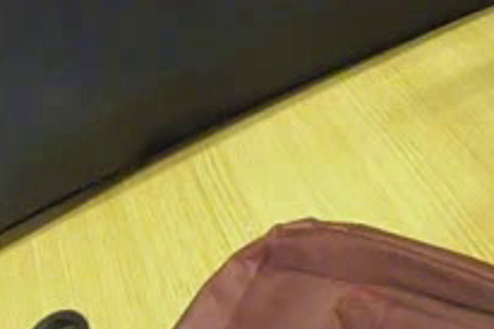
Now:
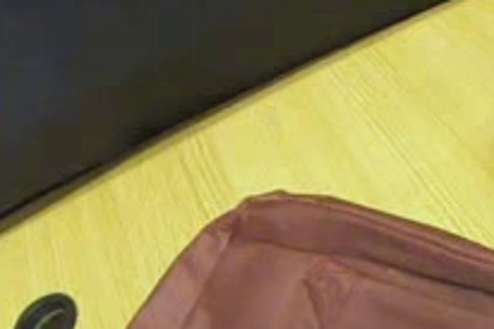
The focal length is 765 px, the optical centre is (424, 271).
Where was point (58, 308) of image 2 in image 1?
[69, 325]
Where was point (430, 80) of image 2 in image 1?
[449, 98]
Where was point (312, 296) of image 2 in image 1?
[345, 325]
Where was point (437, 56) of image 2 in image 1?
[456, 73]
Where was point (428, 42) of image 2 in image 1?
[446, 58]
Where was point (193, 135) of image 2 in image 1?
[206, 149]
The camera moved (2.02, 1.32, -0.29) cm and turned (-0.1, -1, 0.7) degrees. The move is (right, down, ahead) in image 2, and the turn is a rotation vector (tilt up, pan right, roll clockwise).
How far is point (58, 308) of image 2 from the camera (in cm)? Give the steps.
Same point in image 1: (69, 325)
Lens distortion: too large to triangulate
Depth by eye ~ 45.5 cm
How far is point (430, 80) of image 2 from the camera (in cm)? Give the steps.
Same point in image 1: (449, 98)
Lens distortion: too large to triangulate
Depth by eye ~ 49.6 cm
